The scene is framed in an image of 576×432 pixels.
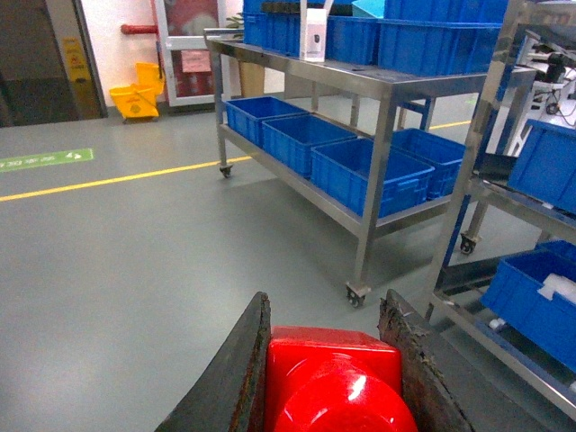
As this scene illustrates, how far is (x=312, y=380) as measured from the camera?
0.075 metres

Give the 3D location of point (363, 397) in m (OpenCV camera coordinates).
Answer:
(0.013, 0.033, 0.068)

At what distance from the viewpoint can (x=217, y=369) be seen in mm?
69

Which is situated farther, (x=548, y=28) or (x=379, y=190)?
(x=379, y=190)

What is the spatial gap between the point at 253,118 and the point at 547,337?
1.609 metres

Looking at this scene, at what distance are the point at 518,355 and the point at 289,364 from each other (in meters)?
1.167

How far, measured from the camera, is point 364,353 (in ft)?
0.272

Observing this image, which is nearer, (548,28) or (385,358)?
(385,358)

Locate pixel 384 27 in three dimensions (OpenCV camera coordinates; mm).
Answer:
(349, -753, 1369)

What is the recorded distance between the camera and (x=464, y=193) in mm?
1015

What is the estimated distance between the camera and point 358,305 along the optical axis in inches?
59.38

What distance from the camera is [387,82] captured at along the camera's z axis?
1.065 metres

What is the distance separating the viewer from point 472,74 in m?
1.265

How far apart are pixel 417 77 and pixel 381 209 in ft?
1.525

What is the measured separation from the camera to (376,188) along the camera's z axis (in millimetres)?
1221

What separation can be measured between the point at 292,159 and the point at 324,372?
1.683 m

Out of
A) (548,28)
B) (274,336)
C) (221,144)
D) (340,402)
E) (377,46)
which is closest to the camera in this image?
(340,402)

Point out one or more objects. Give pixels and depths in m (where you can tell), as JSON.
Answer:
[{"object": "red block", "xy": [335, 382], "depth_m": 0.072}, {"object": "blue box", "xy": [371, 8]}]
